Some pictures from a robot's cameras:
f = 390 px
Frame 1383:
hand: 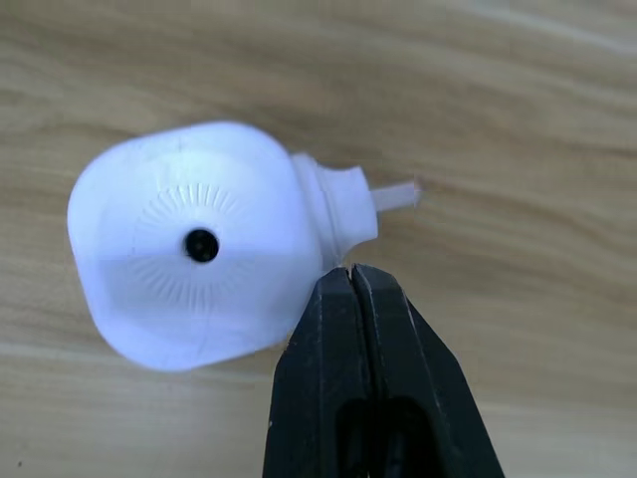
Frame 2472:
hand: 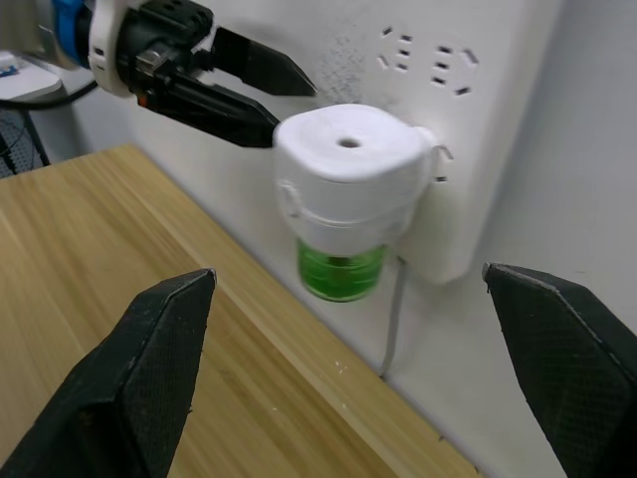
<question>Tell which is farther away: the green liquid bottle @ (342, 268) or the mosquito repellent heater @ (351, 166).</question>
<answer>the green liquid bottle</answer>
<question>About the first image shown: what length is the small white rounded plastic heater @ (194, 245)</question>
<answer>about 0.103 meters</answer>
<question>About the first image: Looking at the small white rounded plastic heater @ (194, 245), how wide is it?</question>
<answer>about 0.055 meters</answer>
